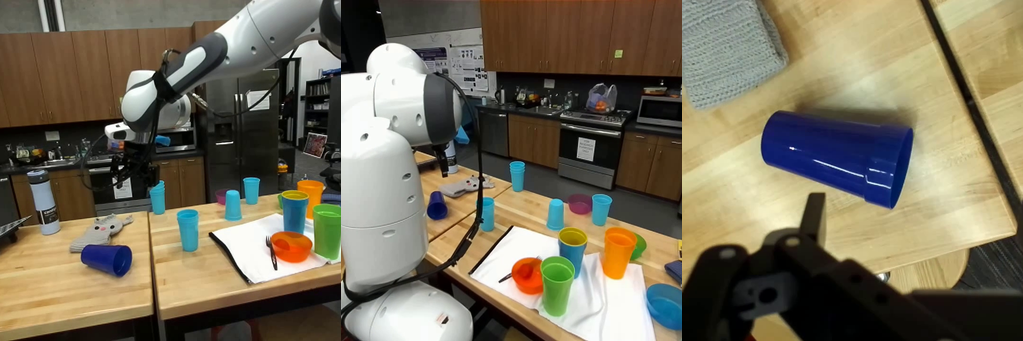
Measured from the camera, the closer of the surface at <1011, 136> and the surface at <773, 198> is the surface at <1011, 136>.
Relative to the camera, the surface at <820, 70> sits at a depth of 40.4 cm.
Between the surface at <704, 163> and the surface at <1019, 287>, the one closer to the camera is the surface at <704, 163>.
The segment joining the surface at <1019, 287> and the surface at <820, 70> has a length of 138.3 cm.
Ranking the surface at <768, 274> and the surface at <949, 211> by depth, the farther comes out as the surface at <949, 211>.
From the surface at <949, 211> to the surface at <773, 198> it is 23.0 cm.
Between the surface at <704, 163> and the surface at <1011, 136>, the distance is 39.4 cm.
